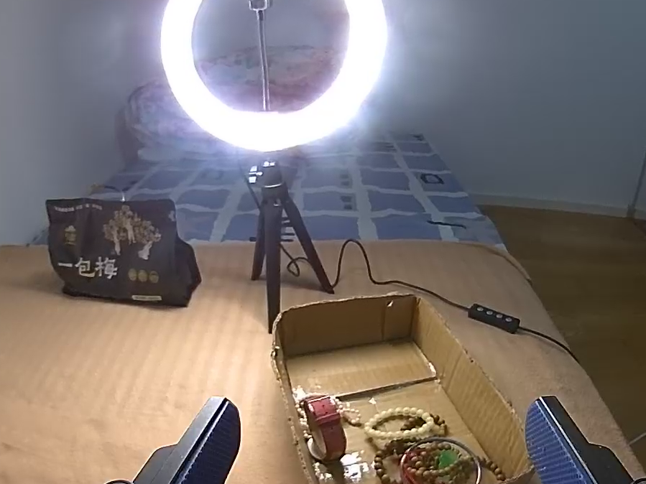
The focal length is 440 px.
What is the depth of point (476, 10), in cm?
145.6
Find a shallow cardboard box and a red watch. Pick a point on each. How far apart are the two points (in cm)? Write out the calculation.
Shallow cardboard box: pixel (377, 352), depth ≈ 49.7 cm
Red watch: pixel (321, 410), depth ≈ 34.7 cm
Difference across the image ≈ 5.1 cm
Depth difference = 49.7 - 34.7 = 15.0 cm
Distance = sqrt(difference across the image^2 + depth difference^2) = sqrt(5.1^2 + 15.0^2) = 15.8 cm
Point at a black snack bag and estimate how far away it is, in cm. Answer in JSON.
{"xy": [122, 251], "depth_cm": 52.6}
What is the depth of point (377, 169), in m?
1.182
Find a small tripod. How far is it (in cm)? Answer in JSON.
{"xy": [277, 206], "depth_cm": 51.5}
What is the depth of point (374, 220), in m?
0.867
